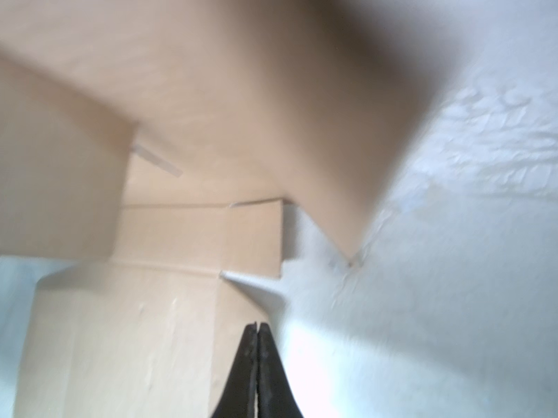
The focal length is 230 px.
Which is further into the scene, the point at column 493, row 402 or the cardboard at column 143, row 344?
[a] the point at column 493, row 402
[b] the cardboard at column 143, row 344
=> b
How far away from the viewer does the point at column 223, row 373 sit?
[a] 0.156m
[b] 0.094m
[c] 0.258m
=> a
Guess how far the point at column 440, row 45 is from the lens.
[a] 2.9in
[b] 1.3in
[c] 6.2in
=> c
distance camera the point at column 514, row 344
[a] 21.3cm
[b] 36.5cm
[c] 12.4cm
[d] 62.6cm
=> c
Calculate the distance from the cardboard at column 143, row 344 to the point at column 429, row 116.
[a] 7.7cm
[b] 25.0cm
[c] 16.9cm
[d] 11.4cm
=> b
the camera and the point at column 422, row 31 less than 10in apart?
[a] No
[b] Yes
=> b
